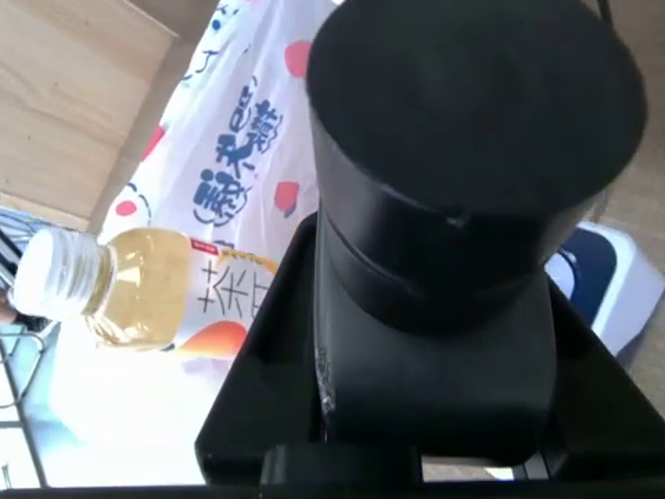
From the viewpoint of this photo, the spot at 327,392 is 0.07 m away.
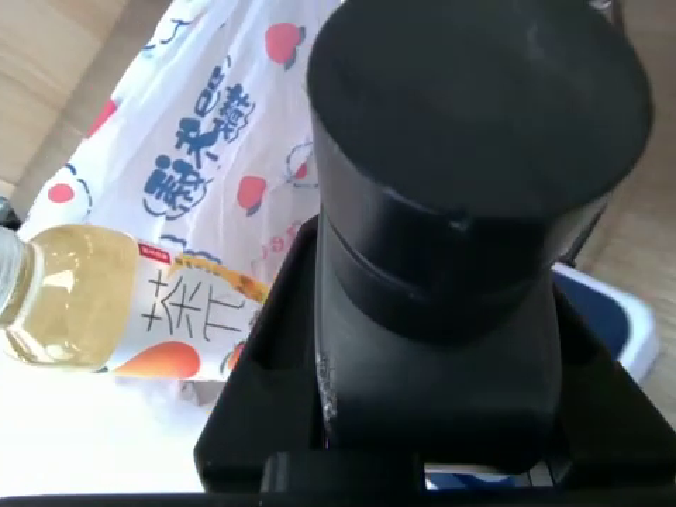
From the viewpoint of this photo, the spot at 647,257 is 0.19 m away.
